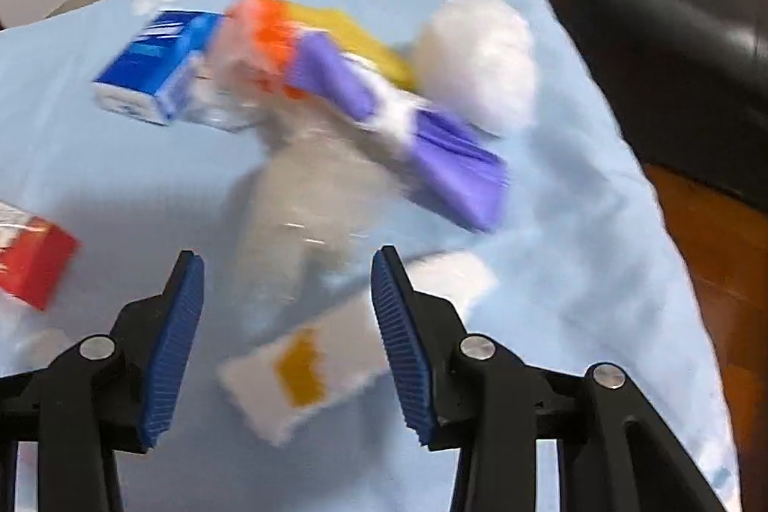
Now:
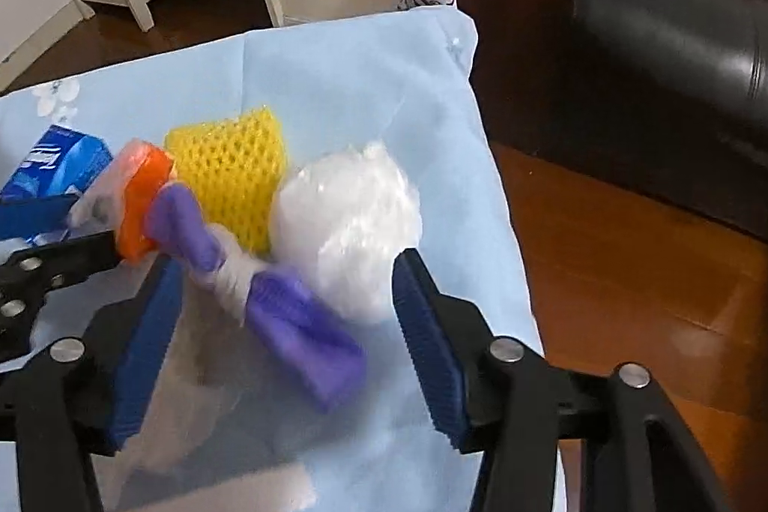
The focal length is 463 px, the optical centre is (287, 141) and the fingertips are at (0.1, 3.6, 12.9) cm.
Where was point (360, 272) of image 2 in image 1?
[503, 90]
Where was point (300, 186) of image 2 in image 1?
[448, 13]
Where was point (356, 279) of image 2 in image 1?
[500, 97]
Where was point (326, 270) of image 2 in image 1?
[474, 88]
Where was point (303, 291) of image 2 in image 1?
[453, 116]
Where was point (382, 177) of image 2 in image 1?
[509, 11]
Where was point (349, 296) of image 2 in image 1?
[495, 113]
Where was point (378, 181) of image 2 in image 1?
[507, 12]
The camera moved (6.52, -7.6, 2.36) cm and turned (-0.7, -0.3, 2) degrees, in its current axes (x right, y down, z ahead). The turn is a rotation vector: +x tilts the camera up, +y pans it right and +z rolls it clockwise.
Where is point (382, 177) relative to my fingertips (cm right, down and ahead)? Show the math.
Same point in image 1: (509, 11)
Lens distortion: too large to triangulate
Estimated depth ~ 16.1 cm
Right of the camera = (x - centre x) * depth / focal length = (382 - 287) * 16.1 / 463 = 3.3 cm
Down from the camera = (y - centre y) * depth / focal length = (177 - 141) * 16.1 / 463 = 1.3 cm
From the fingertips = (right, down, depth) - fingertips = (3.3, 1.3, 16.1) - (0.1, 3.6, 12.9) = (3.2, -2.3, 3.2) cm
Would the fingertips close on that exact spot? no
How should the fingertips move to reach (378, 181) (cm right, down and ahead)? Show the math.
Same point in image 1: (507, 12)
Lens distortion: too large to triangulate
Estimated depth ~ 15.9 cm
Right of the camera = (x - centre x) * depth / focal length = (378 - 287) * 15.9 / 463 = 3.1 cm
Down from the camera = (y - centre y) * depth / focal length = (181 - 141) * 15.9 / 463 = 1.4 cm
From the fingertips = (right, down, depth) - fingertips = (3.1, 1.4, 15.9) - (0.1, 3.6, 12.9) = (3.0, -2.2, 3.0) cm
Would the fingertips close on that exact spot? no
